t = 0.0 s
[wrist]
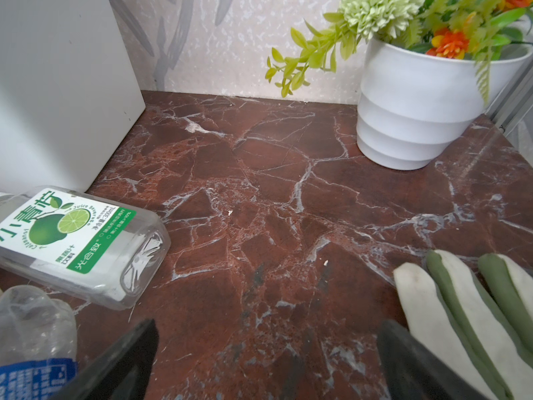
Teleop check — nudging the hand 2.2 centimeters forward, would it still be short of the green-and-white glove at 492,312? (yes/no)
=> yes
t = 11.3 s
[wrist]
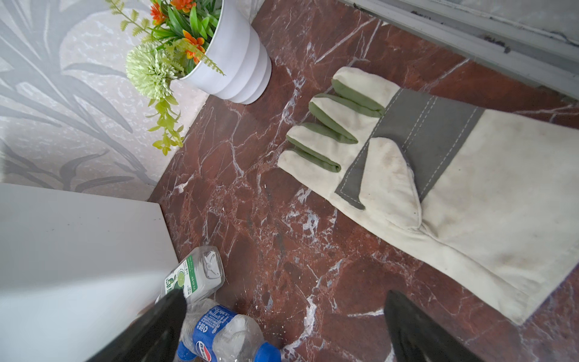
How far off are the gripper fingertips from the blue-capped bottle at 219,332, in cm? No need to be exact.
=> 22
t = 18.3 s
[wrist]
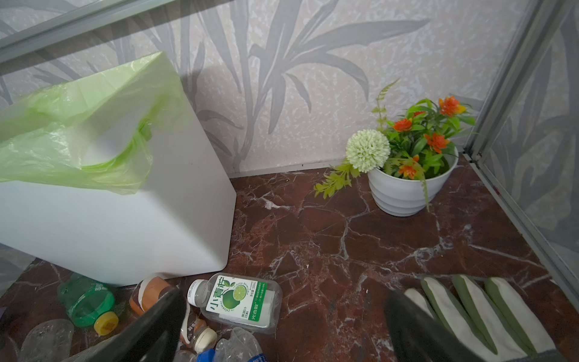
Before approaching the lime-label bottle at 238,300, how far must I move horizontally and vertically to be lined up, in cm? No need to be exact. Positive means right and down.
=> -7, +22
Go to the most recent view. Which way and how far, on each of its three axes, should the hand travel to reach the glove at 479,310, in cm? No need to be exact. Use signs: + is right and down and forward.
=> +26, +17, +10
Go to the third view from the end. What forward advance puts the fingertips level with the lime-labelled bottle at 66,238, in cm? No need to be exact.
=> 7
